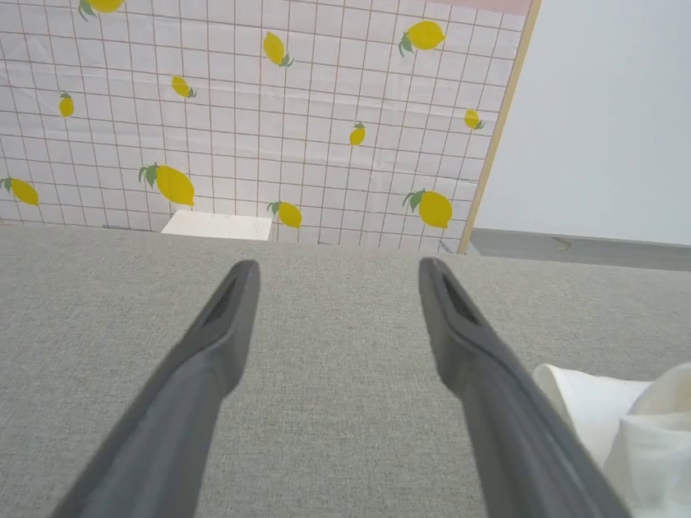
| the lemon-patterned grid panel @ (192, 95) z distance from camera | 78 cm |
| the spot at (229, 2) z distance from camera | 70 cm |
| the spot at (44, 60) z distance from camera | 72 cm |
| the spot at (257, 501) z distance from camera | 19 cm |
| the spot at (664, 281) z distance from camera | 46 cm |
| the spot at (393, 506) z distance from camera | 20 cm |
